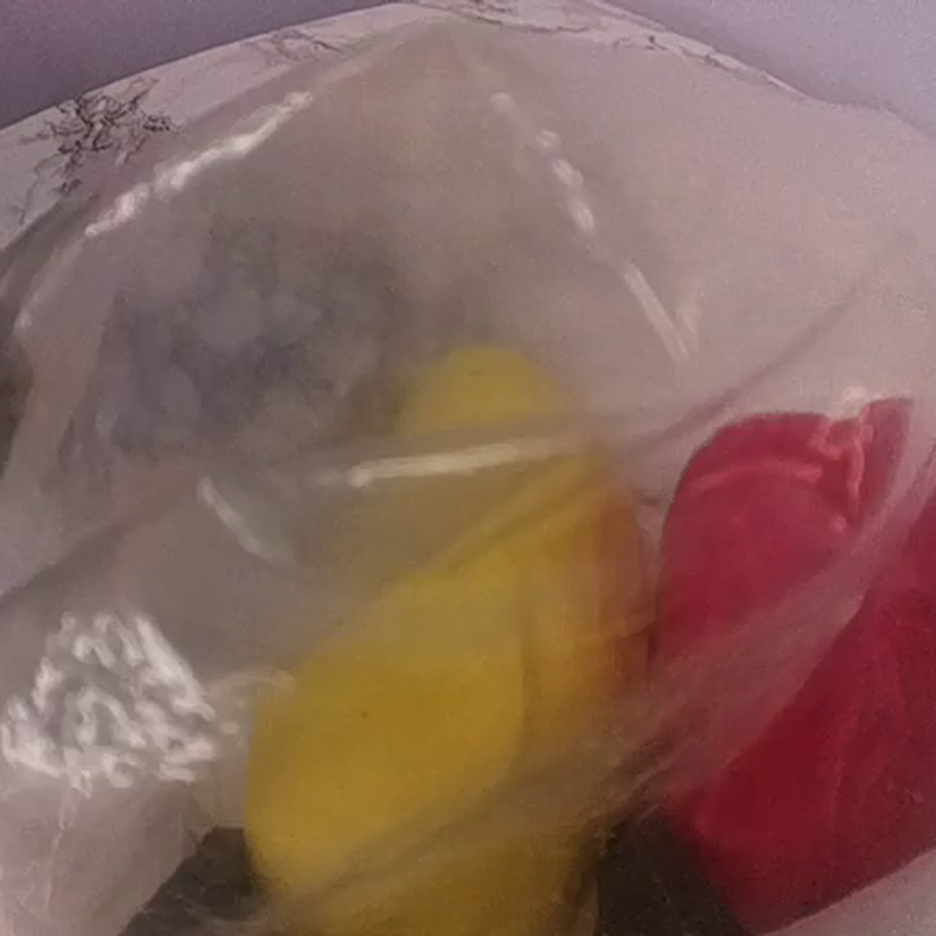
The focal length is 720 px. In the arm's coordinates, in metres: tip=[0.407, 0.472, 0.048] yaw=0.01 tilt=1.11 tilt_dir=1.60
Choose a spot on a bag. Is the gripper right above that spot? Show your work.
Bag: pixel (308, 451)
Spot straight below the gripper: (418, 863)
Gap right in the picture ≈ -0.027 m
Gap up in the picture ≈ 0.104 m
Picture right, in the arm's axes = (cos(yaw), sin(yaw)) = (cos(0.01), sin(0.01)) = (1.000, 0.010)
Picture up, in the arm's axes = (-sin(yaw), cos(yaw)) = (-0.010, 1.000)
Move = gap right × picture right + gap up × picture up = -0.027 × (1.000, 0.010) + 0.104 × (-0.010, 1.000) = (-0.028, 0.104) m
Goal = tip + move = (0.407, 0.472) + (-0.028, 0.104) = (0.379, 0.576) m
Length of the move = √((-0.028)² + 0.104²) = 0.108 m
Lined up (within 0.02 m)? 0.108 ≥ 0.02, so no
